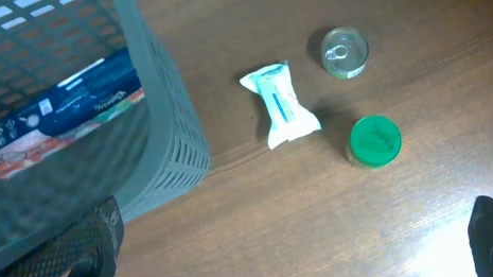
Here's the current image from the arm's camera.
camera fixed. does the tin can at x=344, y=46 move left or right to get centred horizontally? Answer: Left
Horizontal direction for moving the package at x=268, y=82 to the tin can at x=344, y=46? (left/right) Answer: Right
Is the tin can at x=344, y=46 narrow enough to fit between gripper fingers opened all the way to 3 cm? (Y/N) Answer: N
